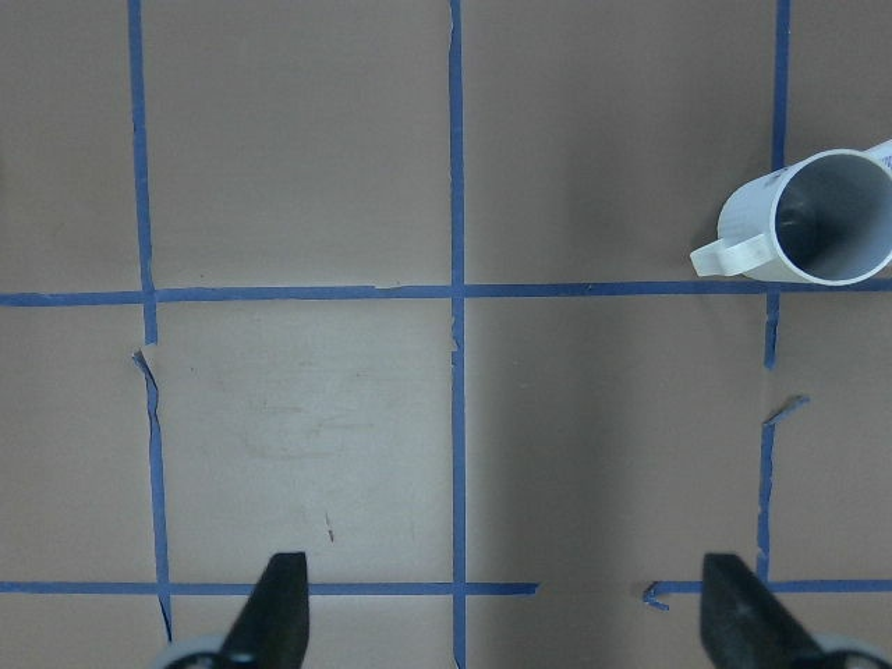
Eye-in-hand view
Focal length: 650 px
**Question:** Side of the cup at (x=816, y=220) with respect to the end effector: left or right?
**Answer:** Right

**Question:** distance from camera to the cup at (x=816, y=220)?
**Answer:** 48.4cm

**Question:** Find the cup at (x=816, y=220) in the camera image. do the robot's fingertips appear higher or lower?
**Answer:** Lower

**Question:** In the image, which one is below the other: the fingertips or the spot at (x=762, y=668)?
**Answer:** The spot at (x=762, y=668)

